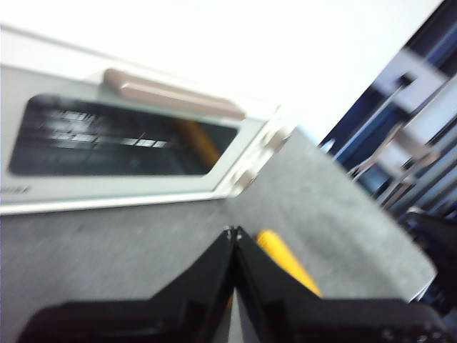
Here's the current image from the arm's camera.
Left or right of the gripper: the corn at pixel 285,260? Right
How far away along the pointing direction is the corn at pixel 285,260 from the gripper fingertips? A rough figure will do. 27cm
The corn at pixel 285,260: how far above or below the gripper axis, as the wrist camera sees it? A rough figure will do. 20cm down
